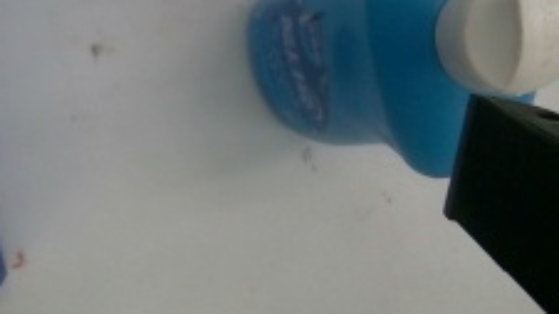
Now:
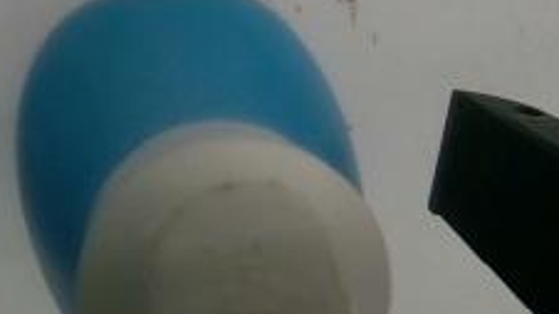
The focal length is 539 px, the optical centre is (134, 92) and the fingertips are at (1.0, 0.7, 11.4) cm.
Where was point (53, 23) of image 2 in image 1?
[226, 6]
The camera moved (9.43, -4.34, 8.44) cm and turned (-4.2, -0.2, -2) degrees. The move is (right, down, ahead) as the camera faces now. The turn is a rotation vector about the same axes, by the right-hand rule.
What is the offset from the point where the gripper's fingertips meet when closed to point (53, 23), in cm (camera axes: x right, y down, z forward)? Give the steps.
Match in image 1: (226, 6)
Lens distortion: small
Corrected for the turn = (226, 6) rotated by (4.2, 0.2, 2) degrees = (233, -32)
Disparity in x = 233 − 53 = 180 px
Pixels from centre = 233 − 134 = 99 px
Depth = (focal length × move right − pixels from centre × move ahead) / disparity = (539 × 9.43 − 99 × 8.44) / 180 = (5082.77 − 835.56) / 180 = 4247.21 / 180 = 23.6 cm
Right of the camera = (x − centre x) × depth / focal length = (53 − 134) × 23.6 / 539 = -3.5 cm
Down from the camera = (y − centre y) × depth / focal length = (23 − 92) × 23.6 / 539 = -3.0 cm
Offset = (right, down, depth) − fingertips = (-3.5, -3.0, 23.6) − (1.0, 0.7, 11.4) = (-4.5, -3.7, 12.2) cm
Between the fingers? no
